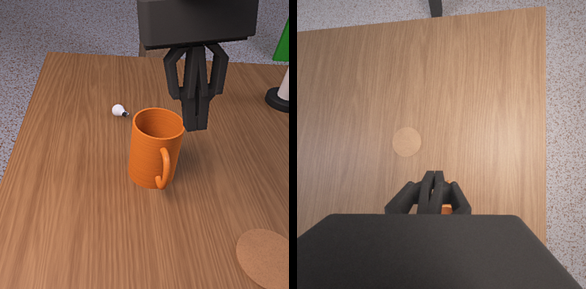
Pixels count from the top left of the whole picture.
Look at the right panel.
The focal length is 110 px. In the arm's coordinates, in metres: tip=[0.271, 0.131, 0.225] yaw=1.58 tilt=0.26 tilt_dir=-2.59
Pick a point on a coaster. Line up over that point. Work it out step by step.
Coaster: pixel (407, 142)
Spot straight below the gripper: (446, 165)
Error right in the image: about -0.125 m
Error up in the image: about 0.070 m
Image right, in the arm's axes = (cos(yaw), sin(yaw)) = (cos(1.58), sin(1.58)) = (-0.009, 1.000)
Image up, in the arm's axes = (-sin(yaw), cos(yaw)) = (-1.000, -0.009)
Move = error right * image right + error up * image up = -0.125 * (-0.009, 1.000) + 0.070 * (-1.000, -0.009) = (-0.069, -0.126) m
Target = tip + move = (0.271, 0.131) + (-0.069, -0.126) = (0.202, 0.005) m
Length of the move = sqrt((-0.069)^2 + (-0.126)^2) = 0.144 m
Already lined up (within 0.02 m)? 0.144 >= 0.02, so no
